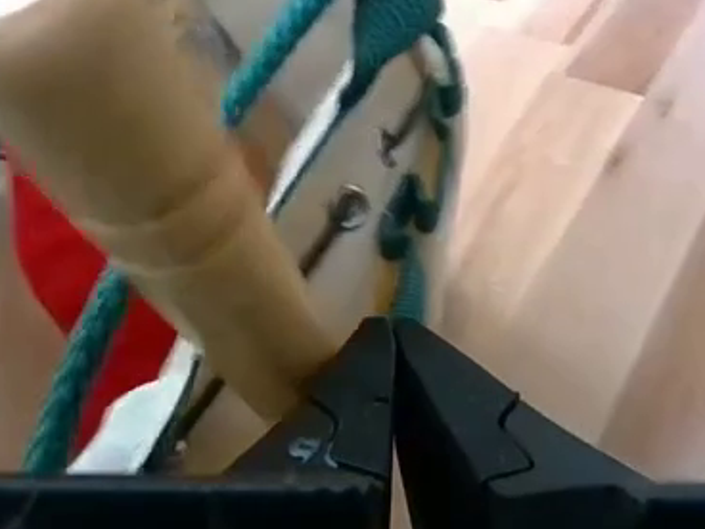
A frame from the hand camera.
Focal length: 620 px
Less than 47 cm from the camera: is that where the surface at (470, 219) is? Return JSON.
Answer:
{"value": true}
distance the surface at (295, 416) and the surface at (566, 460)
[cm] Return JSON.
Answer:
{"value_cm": 2.9}
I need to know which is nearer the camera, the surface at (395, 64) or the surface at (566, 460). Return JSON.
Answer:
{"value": "surface at (566, 460)"}
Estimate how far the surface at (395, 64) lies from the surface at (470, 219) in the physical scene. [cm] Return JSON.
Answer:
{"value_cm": 13.2}
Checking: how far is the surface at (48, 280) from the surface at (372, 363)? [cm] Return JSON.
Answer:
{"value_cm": 11.5}
